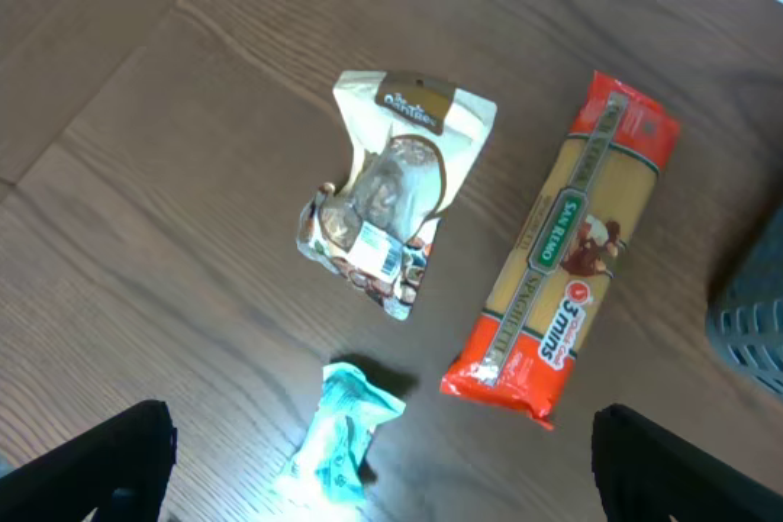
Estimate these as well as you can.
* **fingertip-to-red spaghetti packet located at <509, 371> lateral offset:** 0.105 m right
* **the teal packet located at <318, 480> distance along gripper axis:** 0.188 m
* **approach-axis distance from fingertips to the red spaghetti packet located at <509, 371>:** 0.236 m
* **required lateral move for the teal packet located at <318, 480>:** left
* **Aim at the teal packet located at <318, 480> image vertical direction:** down
